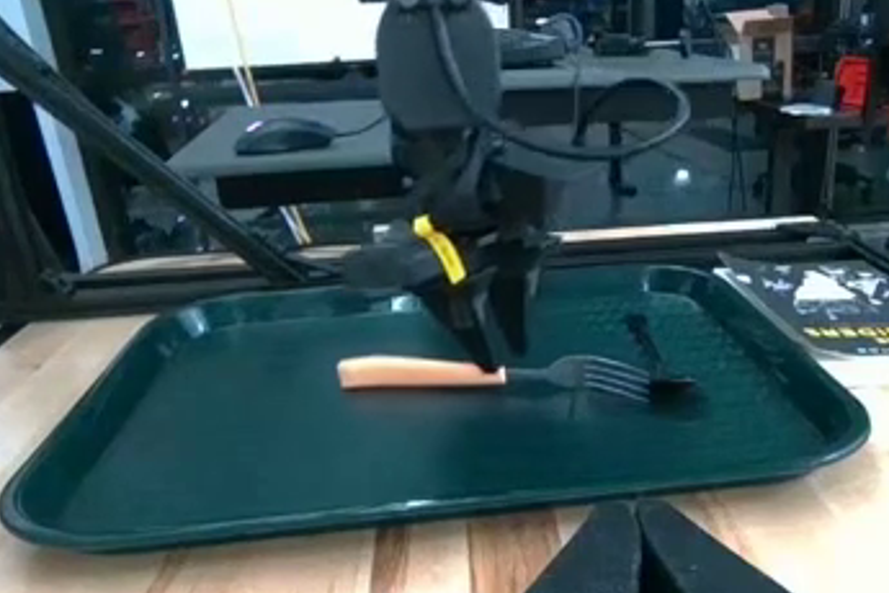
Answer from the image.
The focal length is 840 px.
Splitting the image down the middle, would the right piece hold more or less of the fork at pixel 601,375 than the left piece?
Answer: More
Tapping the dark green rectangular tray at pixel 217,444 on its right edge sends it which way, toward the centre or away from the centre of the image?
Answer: Away from the centre
